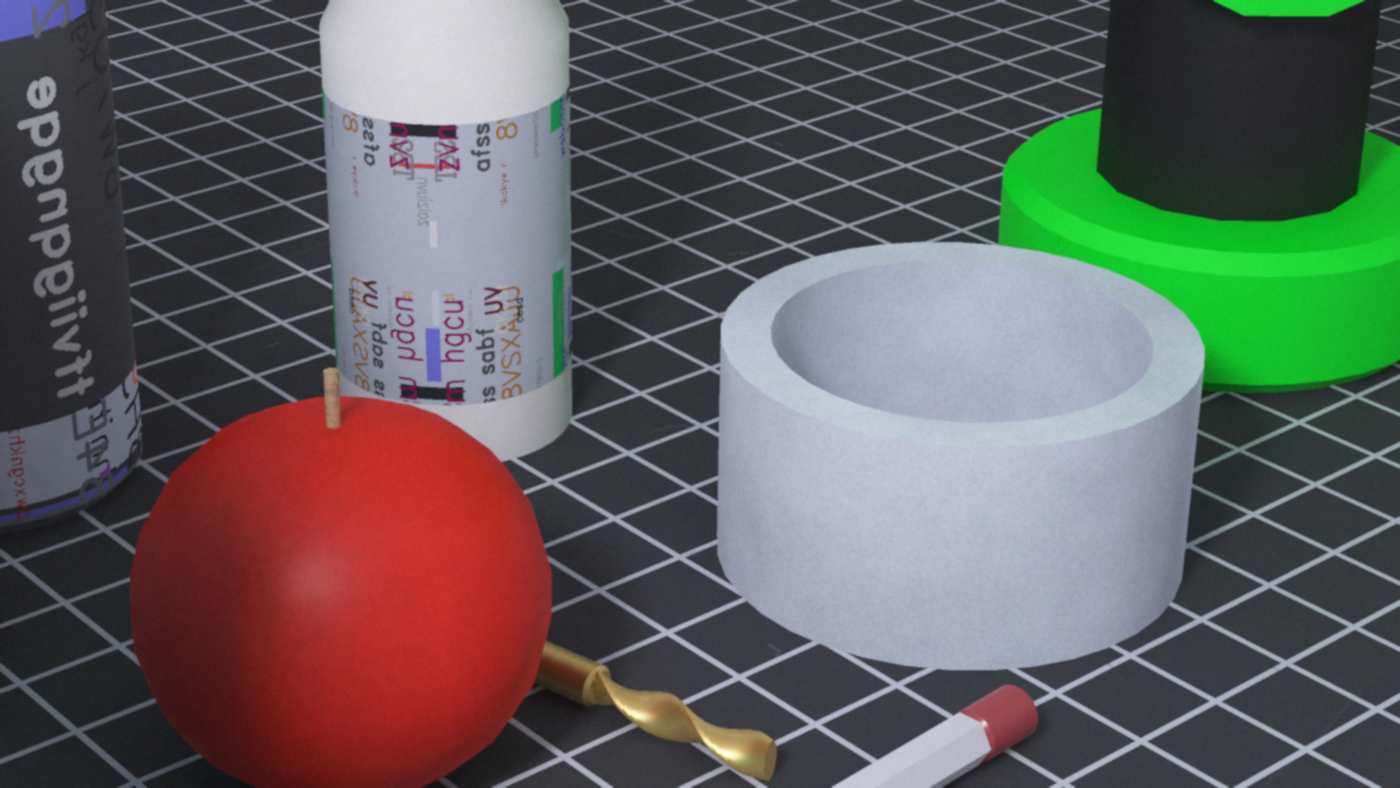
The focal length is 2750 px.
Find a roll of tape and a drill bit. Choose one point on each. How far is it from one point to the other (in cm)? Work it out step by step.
Roll of tape: at (951, 497), depth ≈ 50.8 cm
Drill bit: at (654, 711), depth ≈ 50.1 cm
Gap in the image plane ≈ 6.7 cm
Depth gap = 50.8 − 50.1 = 0.7 cm
Total distance = √(gap in the image plane² + depth gap²) = √(6.7² + 0.7²) = 6.7 cm
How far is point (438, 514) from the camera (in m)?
0.454
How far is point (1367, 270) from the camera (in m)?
0.623
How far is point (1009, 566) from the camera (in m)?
0.515
